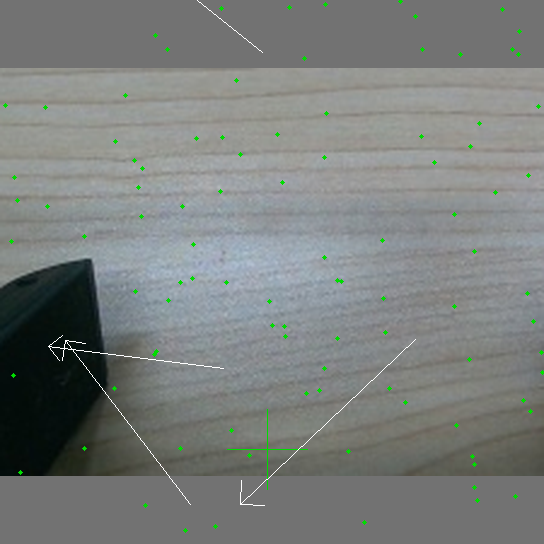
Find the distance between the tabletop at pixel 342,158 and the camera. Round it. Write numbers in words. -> Twelve centimetres
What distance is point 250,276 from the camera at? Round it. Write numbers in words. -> Eleven centimetres
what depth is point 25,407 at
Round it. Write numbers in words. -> Seven centimetres
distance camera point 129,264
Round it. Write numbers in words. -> Eleven centimetres
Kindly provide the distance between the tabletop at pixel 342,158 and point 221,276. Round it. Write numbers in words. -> Four centimetres
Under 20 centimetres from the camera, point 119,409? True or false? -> True
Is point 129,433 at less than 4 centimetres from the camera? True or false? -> False
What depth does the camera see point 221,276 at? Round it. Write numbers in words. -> Eleven centimetres
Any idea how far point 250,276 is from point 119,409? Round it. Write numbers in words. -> Four centimetres
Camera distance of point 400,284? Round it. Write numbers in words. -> Eleven centimetres
